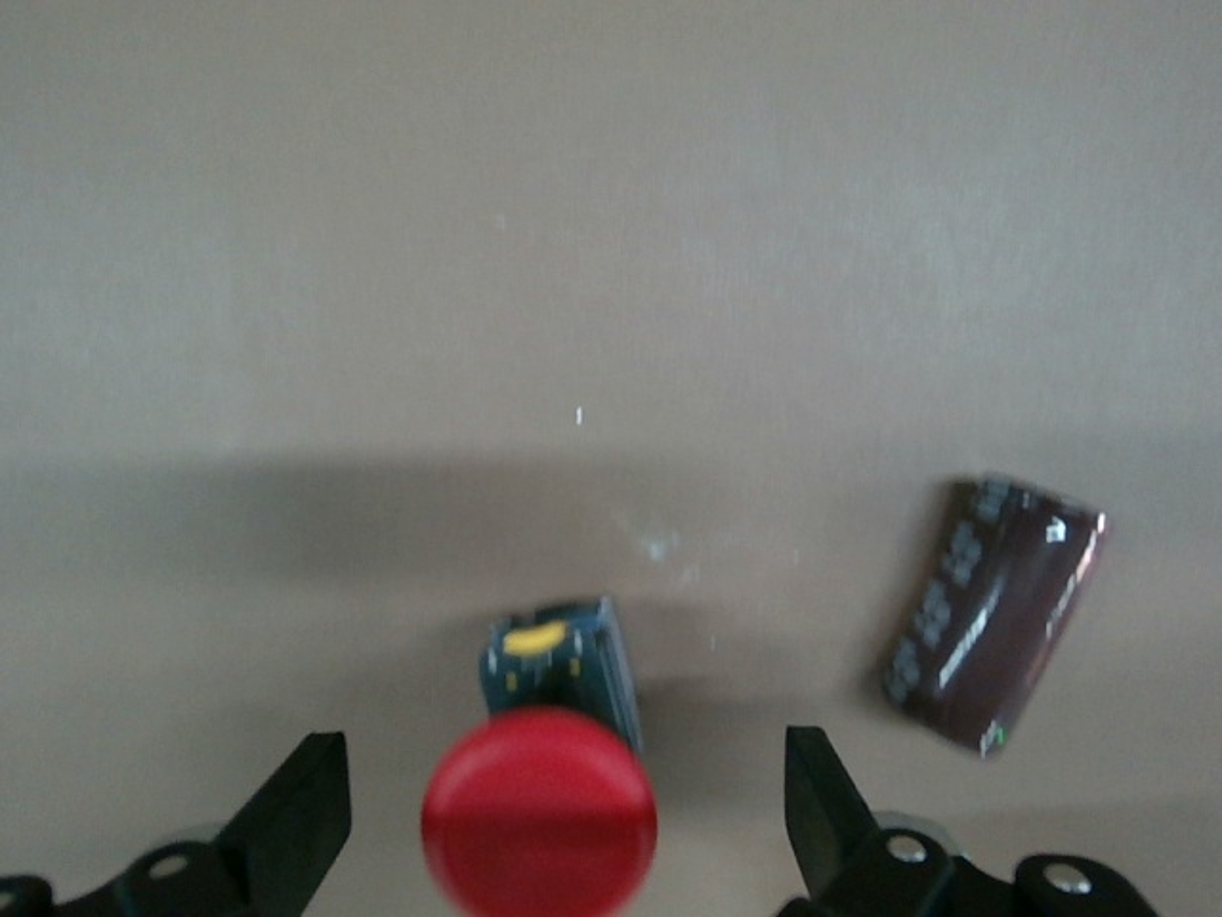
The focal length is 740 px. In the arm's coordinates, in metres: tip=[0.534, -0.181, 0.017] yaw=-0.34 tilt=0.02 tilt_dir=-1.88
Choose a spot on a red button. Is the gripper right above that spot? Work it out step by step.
Red button: pixel (539, 820)
Where the gripper would land: (570, 746)
Error right in the picture ~ -0.003 m
Error up in the picture ~ 0.008 m (measured parallel to the ground, though from here the point appears below the landing spot)
Picture right, in the arm's axes = (cos(yaw), sin(yaw)) = (cos(-0.34), sin(-0.34)) = (0.943, -0.333)
Picture up, in the arm's axes = (-sin(yaw), cos(yaw)) = (0.333, 0.943)
Move = error right * picture right + error up * picture up = -0.003 * (0.943, -0.333) + 0.008 * (0.333, 0.943) = (0.000, 0.009) m
Target = tip + move = (0.534, -0.181) + (0.000, 0.009) = (0.534, -0.172) m
Length of the move = sqrt(0.000**2 + 0.009**2) = 0.009 m
Lined up (within 0.02 m)? 0.009 < 0.02, so yes
